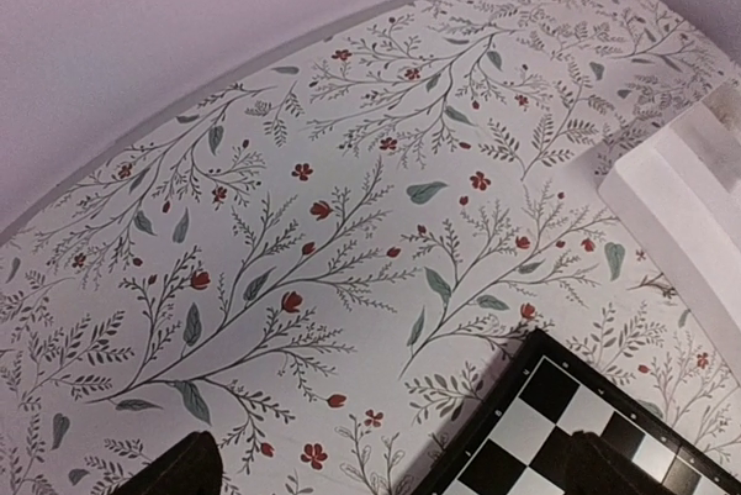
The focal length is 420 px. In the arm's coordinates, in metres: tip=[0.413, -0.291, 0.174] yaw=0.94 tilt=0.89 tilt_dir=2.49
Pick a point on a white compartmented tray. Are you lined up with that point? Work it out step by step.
White compartmented tray: pixel (686, 191)
Going straight down, the gripper lands at: (387, 445)
Error right in the picture ~ 0.279 m
Error up in the picture ~ 0.193 m
Picture right, in the arm's axes = (cos(yaw), sin(yaw)) = (cos(0.94), sin(0.94)) = (0.590, 0.808)
Picture up, in the arm's axes = (-sin(yaw), cos(yaw)) = (-0.808, 0.590)
Move = error right * picture right + error up * picture up = 0.279 * (0.590, 0.808) + 0.193 * (-0.808, 0.590) = (0.009, 0.339) m
Goal = tip + move = (0.413, -0.291) + (0.009, 0.339) = (0.422, 0.048) m
Distance to move = sqrt(0.009**2 + 0.339**2) = 0.339 m
Lined up (within 0.02 m)? 0.339 >= 0.02, so no
